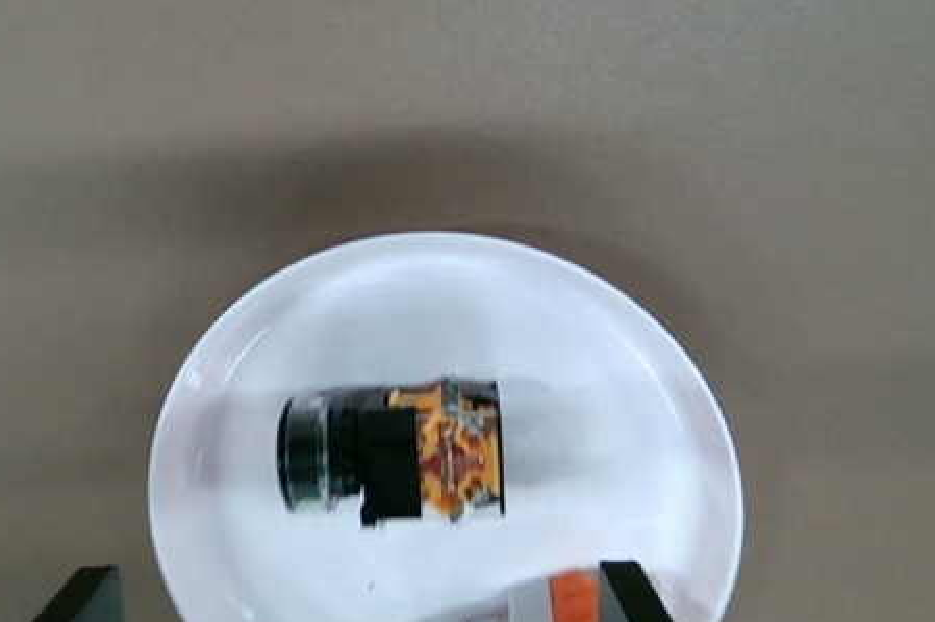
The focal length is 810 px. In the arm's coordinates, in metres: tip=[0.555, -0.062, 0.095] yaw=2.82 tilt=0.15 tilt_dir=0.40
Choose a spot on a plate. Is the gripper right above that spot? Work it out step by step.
Plate: pixel (309, 608)
Where the gripper would land: (401, 437)
Gap right in the image ≈ -0.037 m
Gap up in the image ≈ -0.077 m
Image right, in the arm's axes = (cos(yaw), sin(yaw)) = (cos(2.82), sin(2.82)) = (-0.949, 0.316)
Image up, in the arm's axes = (-sin(yaw), cos(yaw)) = (-0.316, -0.949)
Move = gap right × image right + gap up × image up = -0.037 × (-0.949, 0.316) + (-0.077) × (-0.316, -0.949) = (0.059, 0.061) m
Goal = tip + move = (0.555, -0.062) + (0.059, 0.061) = (0.614, -0.001) m
Distance to move = √(0.059² + 0.061²) = 0.085 m
Lined up (within 0.02 m)? 0.085 ≥ 0.02, so no
